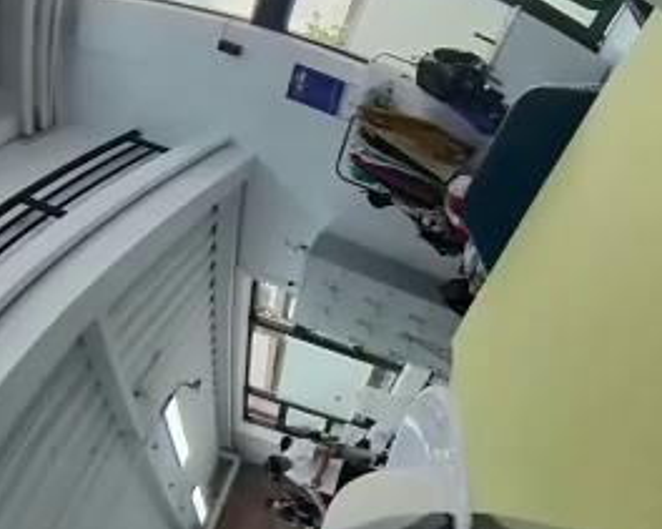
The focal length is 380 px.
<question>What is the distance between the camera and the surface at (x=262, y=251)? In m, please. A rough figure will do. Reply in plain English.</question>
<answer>4.2m from the camera.</answer>
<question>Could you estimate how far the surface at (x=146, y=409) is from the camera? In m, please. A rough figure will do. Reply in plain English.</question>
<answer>3.4m from the camera.</answer>
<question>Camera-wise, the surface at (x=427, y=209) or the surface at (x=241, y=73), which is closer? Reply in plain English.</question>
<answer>The surface at (x=427, y=209) is closer.</answer>
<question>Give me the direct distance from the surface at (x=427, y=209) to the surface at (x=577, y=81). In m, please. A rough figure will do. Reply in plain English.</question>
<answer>1.5m</answer>
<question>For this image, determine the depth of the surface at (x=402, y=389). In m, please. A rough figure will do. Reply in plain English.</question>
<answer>That's 4.9m.</answer>
